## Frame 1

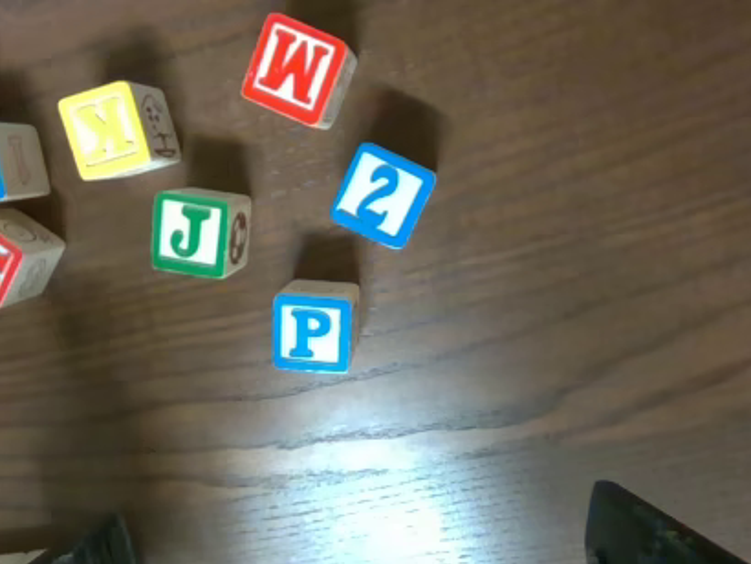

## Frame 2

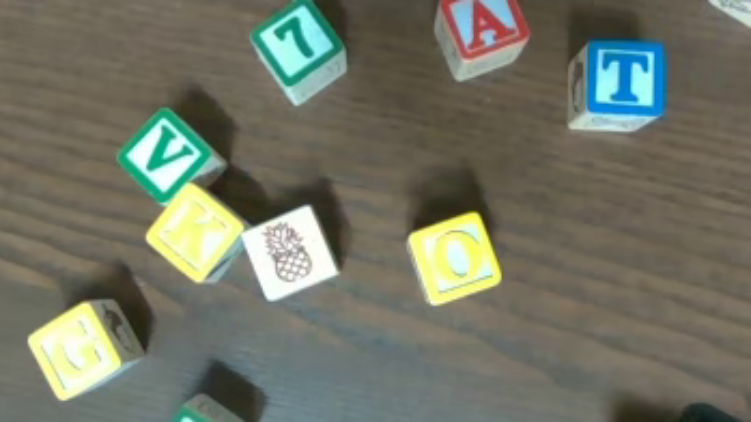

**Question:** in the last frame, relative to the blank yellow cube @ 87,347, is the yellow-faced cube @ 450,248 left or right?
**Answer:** Right

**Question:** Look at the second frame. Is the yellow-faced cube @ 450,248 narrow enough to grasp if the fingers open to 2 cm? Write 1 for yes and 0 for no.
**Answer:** 0

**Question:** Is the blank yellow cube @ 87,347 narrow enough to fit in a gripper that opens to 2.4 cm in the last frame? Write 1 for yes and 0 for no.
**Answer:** 0

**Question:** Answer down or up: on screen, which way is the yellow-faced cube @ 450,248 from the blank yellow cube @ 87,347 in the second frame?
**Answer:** Up

